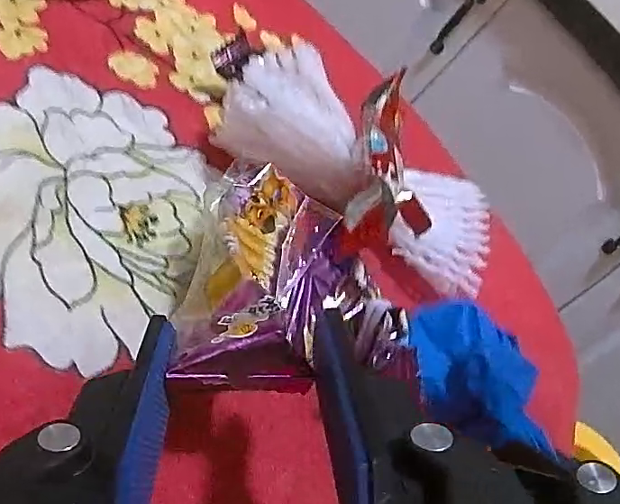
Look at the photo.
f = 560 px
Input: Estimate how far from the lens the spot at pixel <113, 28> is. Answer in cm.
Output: Around 21.3 cm.
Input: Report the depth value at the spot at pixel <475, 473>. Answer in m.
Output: Maybe 0.075 m.
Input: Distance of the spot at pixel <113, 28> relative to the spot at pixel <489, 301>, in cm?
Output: About 23.0 cm.
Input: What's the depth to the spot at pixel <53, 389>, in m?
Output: The spot at pixel <53, 389> sits about 0.115 m away.
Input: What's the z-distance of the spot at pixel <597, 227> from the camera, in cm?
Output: Depth: 71.0 cm.
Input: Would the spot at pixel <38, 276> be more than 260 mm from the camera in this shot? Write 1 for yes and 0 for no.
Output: 0
